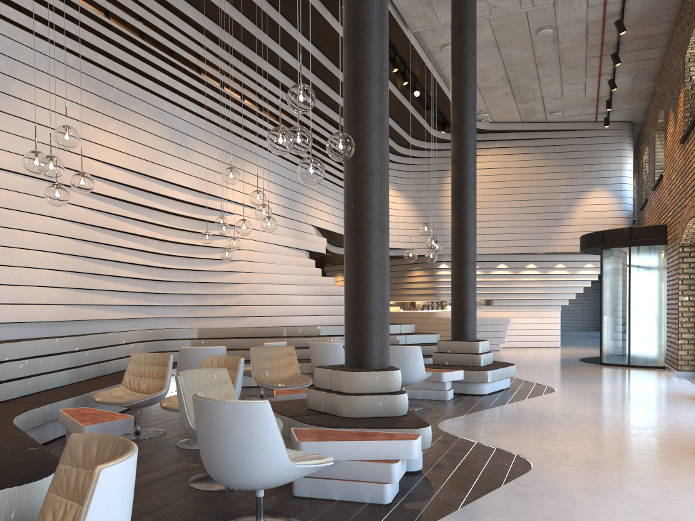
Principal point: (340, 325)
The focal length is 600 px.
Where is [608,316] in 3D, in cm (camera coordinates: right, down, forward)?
(547, -18, 1221)

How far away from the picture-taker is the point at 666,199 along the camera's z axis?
37.7 feet

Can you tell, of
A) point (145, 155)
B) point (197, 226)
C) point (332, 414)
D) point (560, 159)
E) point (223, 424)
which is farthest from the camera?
point (560, 159)

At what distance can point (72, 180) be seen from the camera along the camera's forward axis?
14.5 ft

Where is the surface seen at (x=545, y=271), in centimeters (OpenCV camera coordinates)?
(593, -157, 1732)

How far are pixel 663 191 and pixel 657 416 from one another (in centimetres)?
727

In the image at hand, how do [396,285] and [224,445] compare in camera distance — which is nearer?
[224,445]

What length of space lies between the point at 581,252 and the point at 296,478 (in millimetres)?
12217

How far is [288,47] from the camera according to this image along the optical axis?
1005cm

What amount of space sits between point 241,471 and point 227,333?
6871 mm

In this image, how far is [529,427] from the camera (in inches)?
235

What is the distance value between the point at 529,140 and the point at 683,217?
7.41 m

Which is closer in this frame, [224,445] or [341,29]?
[224,445]

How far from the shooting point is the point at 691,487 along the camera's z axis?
3.94 meters

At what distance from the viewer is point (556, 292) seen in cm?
1762

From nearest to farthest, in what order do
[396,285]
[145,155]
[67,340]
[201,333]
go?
1. [67,340]
2. [145,155]
3. [201,333]
4. [396,285]

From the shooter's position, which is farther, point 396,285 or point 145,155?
point 396,285

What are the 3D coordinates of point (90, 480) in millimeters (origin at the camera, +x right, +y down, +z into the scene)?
(-699, 435, 1674)

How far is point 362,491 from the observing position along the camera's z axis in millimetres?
3676

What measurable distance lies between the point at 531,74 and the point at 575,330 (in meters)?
20.8

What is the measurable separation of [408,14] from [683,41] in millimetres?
4489

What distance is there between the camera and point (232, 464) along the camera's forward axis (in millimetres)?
2902

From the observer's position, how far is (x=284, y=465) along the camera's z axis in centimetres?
293
